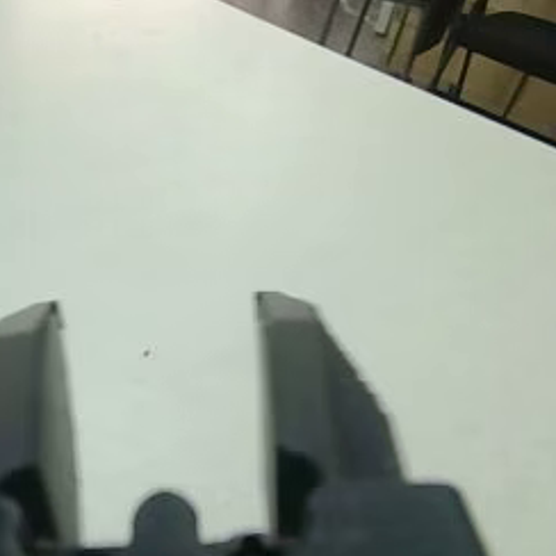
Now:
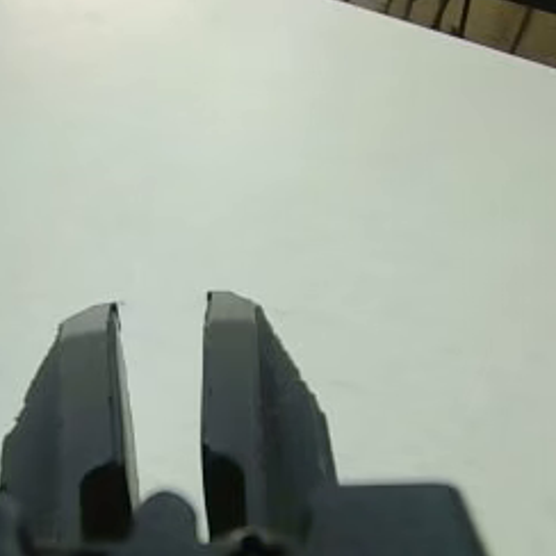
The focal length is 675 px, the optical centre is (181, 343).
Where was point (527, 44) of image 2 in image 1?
[521, 109]
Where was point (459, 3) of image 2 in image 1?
[459, 62]
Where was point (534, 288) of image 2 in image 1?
[536, 370]
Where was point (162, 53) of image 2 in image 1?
[187, 98]
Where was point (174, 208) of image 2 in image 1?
[196, 259]
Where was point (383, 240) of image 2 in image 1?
[396, 310]
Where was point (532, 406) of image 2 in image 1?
[532, 490]
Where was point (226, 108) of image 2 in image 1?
[248, 161]
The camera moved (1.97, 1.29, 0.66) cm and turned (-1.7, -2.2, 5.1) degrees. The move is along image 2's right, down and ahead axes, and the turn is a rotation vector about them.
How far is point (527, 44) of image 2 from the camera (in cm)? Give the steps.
Match in image 1: (521, 109)
Lens distortion: small
With the camera's turn undone = (521, 109) rotated by (1.7, 2.2, -5.1) degrees = (534, 50)
Parallax in x = 534 - 527 = 7 px, too small to triangulate
Depth by eye ≈ 215.6 cm
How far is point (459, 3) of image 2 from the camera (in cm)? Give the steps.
Match in image 1: (459, 62)
Lens distortion: small
With the camera's turn undone = (459, 62) rotated by (1.7, 2.2, -5.1) degrees = (466, 8)
Parallax in x = 466 - 459 = 7 px, too small to triangulate
Depth by eye ≈ 222.2 cm
